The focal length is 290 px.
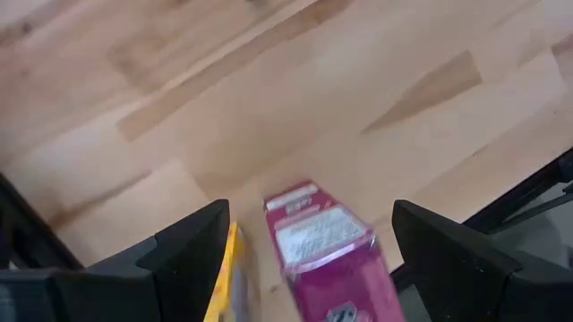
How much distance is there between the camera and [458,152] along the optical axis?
0.262 metres

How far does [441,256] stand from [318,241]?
0.061m

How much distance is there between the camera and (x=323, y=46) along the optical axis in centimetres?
22.6

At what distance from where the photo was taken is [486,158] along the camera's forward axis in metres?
0.268

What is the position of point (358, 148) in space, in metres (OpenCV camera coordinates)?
(0.059, -0.013, 0.244)

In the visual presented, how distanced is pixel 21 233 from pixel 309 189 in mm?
201

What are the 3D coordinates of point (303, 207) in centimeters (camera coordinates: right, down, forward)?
(1.0, 2.7, 18.2)

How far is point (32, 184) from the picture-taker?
0.204 meters

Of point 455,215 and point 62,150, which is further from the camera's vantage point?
point 455,215

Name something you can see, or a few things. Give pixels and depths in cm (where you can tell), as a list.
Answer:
- magenta-pink raisin bran cereal box (327, 255): 12.0 cm
- yellow cereal box (231, 274)

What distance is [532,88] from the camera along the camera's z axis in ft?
0.870

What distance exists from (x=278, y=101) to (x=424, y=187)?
15.2 cm

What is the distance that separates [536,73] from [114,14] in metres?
0.355

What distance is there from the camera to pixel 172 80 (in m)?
0.211

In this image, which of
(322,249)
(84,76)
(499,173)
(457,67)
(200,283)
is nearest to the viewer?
(200,283)

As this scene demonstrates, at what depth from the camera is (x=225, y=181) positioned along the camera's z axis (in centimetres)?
22.8

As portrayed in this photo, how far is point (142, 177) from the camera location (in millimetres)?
216

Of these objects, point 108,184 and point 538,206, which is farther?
point 538,206
